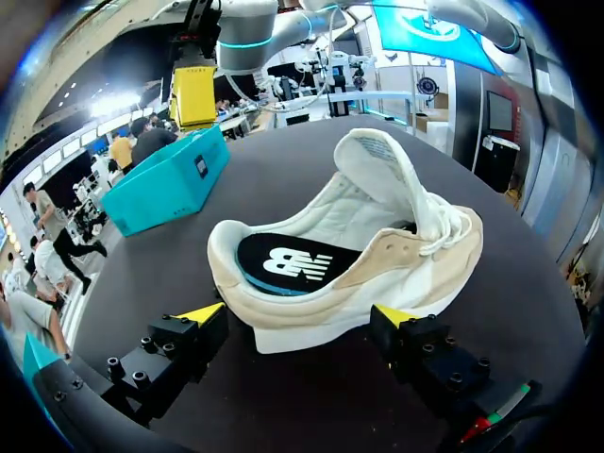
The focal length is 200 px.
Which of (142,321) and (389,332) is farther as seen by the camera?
(142,321)

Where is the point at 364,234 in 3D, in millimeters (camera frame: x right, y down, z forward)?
(57, 3, 170)

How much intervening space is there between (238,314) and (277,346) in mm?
52

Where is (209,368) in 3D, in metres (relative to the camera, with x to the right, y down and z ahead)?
(-0.095, 0.144, 0.158)

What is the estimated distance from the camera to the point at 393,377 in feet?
0.413

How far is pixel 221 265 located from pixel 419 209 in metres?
0.126

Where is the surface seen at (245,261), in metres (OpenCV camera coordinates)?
(-0.037, 0.021, 0.132)

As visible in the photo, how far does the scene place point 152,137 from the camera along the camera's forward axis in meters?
1.271

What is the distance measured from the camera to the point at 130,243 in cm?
38.5

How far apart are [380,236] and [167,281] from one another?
31.2 cm

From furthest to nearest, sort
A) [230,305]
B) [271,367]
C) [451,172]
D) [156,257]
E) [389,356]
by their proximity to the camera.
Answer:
[451,172] > [156,257] > [271,367] > [230,305] > [389,356]

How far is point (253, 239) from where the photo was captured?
15.1 cm

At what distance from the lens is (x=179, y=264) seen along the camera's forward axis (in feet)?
0.944

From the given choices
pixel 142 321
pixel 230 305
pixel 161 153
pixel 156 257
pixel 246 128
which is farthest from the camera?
pixel 246 128

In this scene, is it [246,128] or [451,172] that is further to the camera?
[246,128]

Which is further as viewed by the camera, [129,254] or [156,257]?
[129,254]

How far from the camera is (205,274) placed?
0.861 feet

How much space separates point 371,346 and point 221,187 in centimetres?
47.1

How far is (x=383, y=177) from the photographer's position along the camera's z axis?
0.442 ft

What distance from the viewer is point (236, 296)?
4.82 inches

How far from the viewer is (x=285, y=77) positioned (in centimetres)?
383.3

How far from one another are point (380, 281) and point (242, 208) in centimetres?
31.6

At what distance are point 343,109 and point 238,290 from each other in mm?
3393
